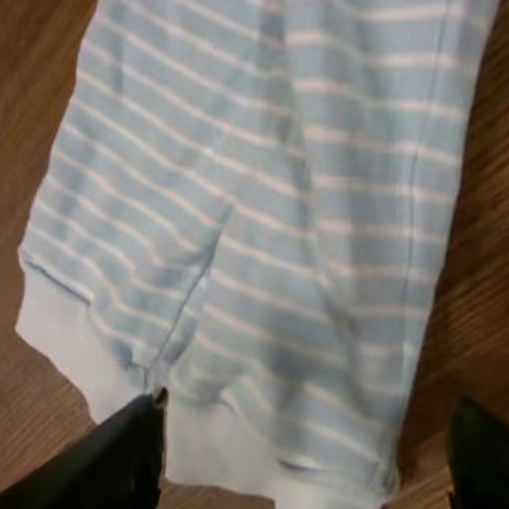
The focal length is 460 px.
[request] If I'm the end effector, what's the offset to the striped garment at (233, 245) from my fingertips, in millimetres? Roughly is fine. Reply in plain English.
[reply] It needs 19 mm to the left, 20 mm up and 41 mm forward.
